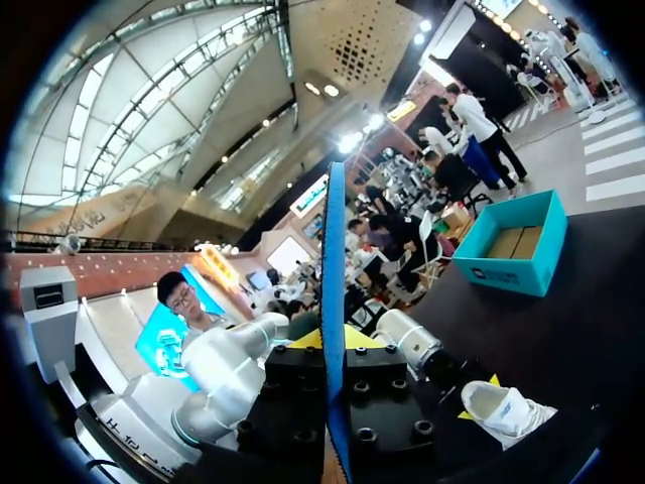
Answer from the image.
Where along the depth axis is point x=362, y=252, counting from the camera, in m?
2.78

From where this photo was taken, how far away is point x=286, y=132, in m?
6.08

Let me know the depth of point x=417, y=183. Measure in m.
4.22

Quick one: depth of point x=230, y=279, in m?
4.59

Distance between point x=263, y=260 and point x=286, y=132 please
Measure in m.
4.40

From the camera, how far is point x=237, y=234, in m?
7.21

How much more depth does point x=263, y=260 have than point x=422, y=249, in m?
5.07

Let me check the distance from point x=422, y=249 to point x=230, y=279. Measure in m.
4.35

